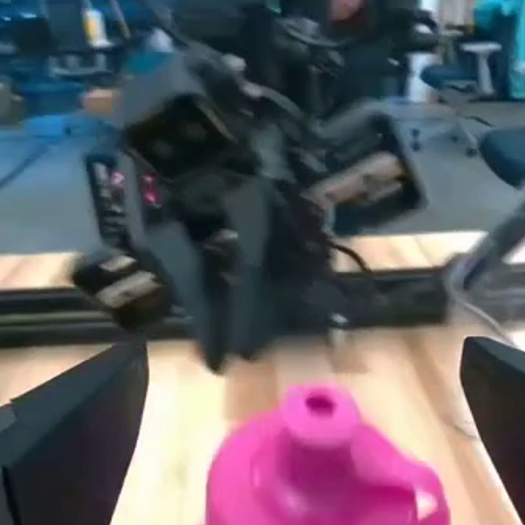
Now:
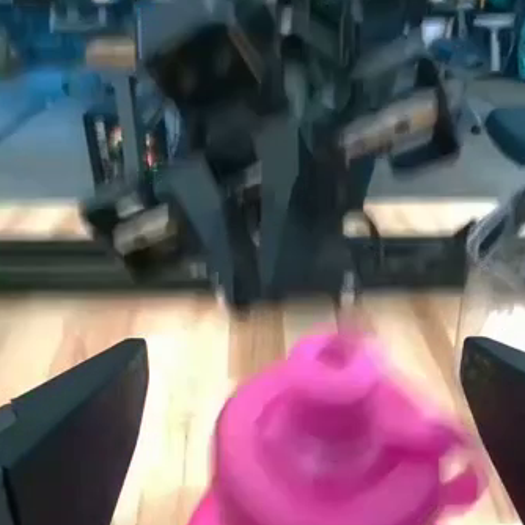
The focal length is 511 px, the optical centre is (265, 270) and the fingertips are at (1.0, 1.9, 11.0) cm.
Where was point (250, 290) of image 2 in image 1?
[227, 343]
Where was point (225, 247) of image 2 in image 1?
[202, 302]
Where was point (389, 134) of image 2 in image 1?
[358, 186]
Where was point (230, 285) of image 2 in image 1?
[208, 339]
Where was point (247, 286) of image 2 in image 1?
[226, 339]
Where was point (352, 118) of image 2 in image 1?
[322, 174]
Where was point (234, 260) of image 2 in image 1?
[212, 314]
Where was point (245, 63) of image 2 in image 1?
[216, 129]
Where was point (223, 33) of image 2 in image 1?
[192, 105]
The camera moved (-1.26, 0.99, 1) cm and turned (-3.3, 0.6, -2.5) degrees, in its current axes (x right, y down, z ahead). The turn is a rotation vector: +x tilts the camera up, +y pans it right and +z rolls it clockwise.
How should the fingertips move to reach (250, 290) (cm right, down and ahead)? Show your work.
In image 1: (227, 343)
Lens distortion: small
Without the rotation = (227, 343) rotated by (3.3, -0.6, 2.5) degrees = (219, 311)
Parallax in x = 219 - 250 = -31 px
Pixels from centre = 219 - 265 = -46 px
Depth = (focal length * move right - pixels from centre * move ahead) / parallax = (511 * (-1.26) - (-46) * 1) / (-31) = (-643.86 - (-46)) / (-31) = -597.86 / (-31) = 19.3 cm
Right of the camera = (x - centre x) * depth / focal length = (250 - 265) * 19.3 / 511 = -0.6 cm
Down from the camera = (y - centre y) * depth / focal length = (290 - 270) * 19.3 / 511 = 0.8 cm
Offset = (right, down, depth) - fingertips = (-0.6, 0.8, 19.3) - (1.0, 1.9, 11.0) = (-1.6, -1.1, 8.3) cm
Between the fingers? no
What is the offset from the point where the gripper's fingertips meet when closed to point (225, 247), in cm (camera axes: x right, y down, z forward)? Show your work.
In image 1: (202, 302)
Lens distortion: small
Without the rotation = (202, 302) rotated by (3.3, -0.6, 2.5) degrees = (196, 270)
Parallax in x = 196 - 225 = -29 px
Pixels from centre = 196 - 265 = -69 px
Depth = (focal length * move right - pixels from centre * move ahead) / parallax = (511 * (-1.26) - (-69) * 1) / (-29) = (-643.86 - (-69)) / (-29) = -574.86 / (-29) = 19.8 cm
Right of the camera = (x - centre x) * depth / focal length = (225 - 265) * 19.8 / 511 = -1.5 cm
Down from the camera = (y - centre y) * depth / focal length = (247 - 270) * 19.8 / 511 = -0.9 cm
Offset = (right, down, depth) - fingertips = (-1.5, -0.9, 19.8) - (1.0, 1.9, 11.0) = (-2.5, -2.8, 8.8) cm
Between the fingers? no
